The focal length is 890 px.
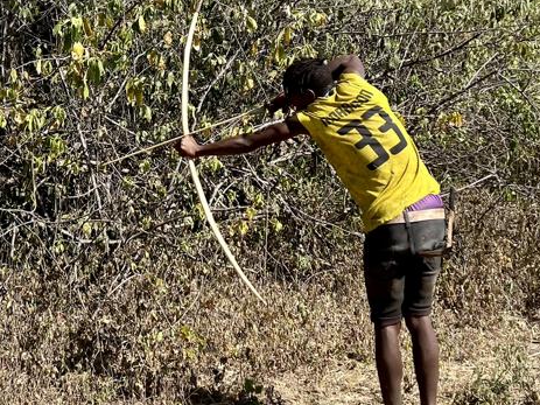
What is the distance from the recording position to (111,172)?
16.6ft

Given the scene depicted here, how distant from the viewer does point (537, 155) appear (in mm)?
6435

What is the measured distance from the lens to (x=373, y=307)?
3.89 metres

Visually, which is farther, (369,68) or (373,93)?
(369,68)

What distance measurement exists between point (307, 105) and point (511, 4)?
237 centimetres

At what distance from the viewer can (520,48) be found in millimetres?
5735

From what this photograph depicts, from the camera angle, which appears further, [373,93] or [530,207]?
[530,207]

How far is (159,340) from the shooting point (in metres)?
4.34

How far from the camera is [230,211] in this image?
553 centimetres

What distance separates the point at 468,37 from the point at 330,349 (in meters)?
2.37

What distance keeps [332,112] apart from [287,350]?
4.89 ft

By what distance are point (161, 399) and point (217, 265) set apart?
1.32 metres

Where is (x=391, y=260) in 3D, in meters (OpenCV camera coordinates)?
(0.49, 0.24, 3.81)

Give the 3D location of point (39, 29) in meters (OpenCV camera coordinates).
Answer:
(-1.45, -1.09, 5.45)

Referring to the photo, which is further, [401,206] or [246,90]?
[246,90]

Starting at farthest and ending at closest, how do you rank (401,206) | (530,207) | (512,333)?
(530,207) → (512,333) → (401,206)

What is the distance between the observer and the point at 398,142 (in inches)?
150

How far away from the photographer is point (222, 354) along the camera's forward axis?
4.59 metres

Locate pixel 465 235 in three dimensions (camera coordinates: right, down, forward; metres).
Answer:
(1.25, 0.21, 6.04)

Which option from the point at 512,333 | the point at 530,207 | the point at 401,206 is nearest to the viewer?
the point at 401,206

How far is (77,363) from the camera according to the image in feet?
14.2

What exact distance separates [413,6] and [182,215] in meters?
2.04

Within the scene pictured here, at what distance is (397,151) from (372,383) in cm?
139
